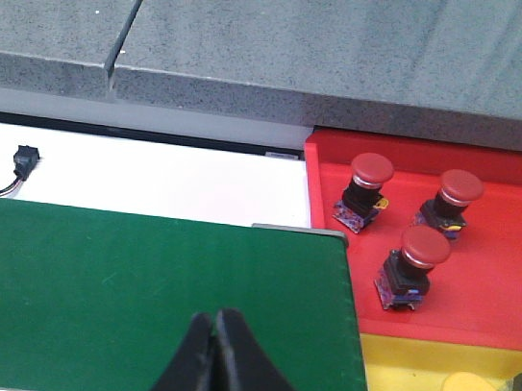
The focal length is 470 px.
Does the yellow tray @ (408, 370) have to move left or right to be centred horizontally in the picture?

left

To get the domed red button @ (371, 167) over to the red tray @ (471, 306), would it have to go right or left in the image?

right

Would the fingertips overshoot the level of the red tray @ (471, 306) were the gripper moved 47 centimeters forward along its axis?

yes

